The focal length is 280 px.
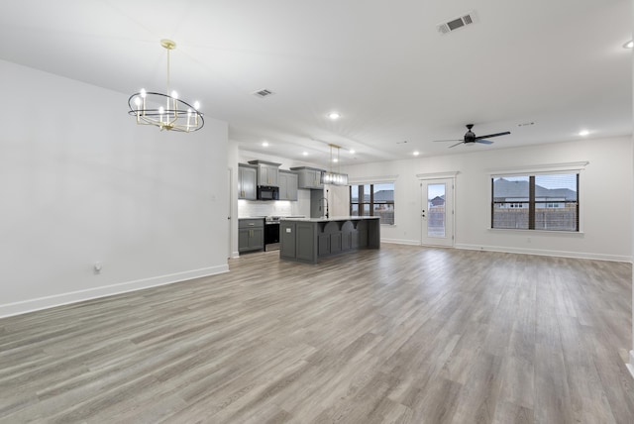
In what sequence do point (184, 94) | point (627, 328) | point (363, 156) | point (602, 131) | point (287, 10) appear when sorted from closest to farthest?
1. point (287, 10)
2. point (627, 328)
3. point (184, 94)
4. point (602, 131)
5. point (363, 156)

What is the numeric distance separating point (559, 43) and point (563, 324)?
9.49 feet

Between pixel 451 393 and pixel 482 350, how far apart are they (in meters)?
0.80

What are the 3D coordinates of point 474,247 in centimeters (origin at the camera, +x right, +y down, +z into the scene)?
(457, 102, 826)

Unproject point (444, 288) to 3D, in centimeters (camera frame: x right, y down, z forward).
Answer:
(194, 117, 432)

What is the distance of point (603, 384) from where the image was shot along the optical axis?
198 centimetres

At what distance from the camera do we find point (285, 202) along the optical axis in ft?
30.7

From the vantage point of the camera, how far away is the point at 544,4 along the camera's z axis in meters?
2.29

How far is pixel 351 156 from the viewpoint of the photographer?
29.3ft

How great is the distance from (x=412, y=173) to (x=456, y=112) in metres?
4.57

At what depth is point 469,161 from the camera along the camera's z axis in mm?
8336

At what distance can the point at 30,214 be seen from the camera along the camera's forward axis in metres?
3.39

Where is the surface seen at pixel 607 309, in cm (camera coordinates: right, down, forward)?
(352, 118, 343)

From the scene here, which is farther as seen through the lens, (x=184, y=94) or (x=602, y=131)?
(x=602, y=131)

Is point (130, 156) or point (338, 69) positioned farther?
point (130, 156)

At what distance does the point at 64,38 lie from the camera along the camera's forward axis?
9.13 feet

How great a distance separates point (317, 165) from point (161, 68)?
7703mm

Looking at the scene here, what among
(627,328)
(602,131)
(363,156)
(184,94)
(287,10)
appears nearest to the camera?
(287,10)

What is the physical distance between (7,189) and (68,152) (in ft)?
2.43

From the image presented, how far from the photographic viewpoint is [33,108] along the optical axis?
11.2 feet

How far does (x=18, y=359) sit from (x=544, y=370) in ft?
13.7

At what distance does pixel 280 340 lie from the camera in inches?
104

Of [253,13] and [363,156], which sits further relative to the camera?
[363,156]
